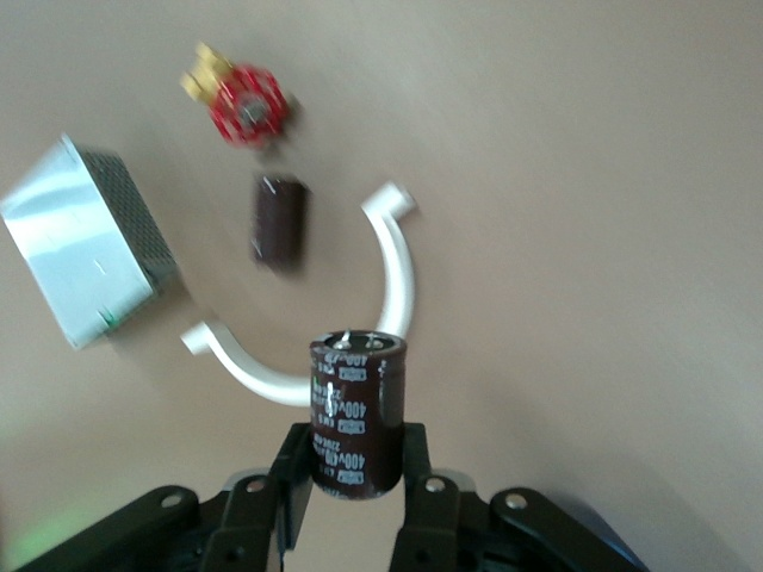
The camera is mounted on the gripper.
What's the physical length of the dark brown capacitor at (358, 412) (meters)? 0.054 meters
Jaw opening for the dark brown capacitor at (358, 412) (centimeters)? 3.0 centimeters
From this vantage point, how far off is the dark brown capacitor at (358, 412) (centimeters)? 13.8 centimeters
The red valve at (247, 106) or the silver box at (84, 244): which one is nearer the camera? The red valve
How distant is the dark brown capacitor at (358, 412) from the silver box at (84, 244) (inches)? 12.2 inches
